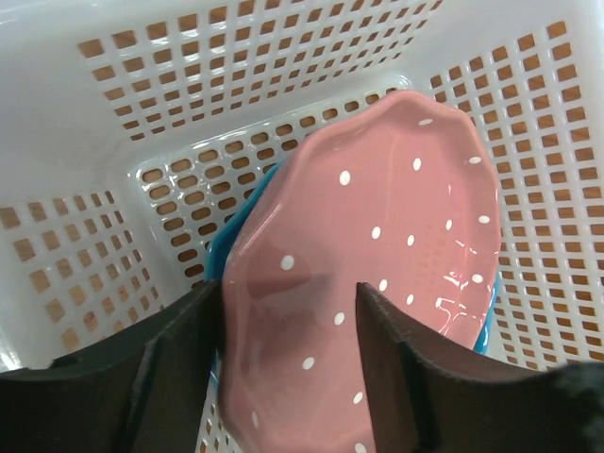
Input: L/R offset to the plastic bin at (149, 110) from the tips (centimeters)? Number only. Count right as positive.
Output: -6.1
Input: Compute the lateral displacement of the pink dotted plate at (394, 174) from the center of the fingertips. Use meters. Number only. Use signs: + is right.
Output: 0.047
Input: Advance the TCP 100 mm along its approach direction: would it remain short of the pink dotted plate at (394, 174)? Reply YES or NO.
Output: NO
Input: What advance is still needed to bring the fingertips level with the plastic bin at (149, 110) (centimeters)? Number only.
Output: 6.5
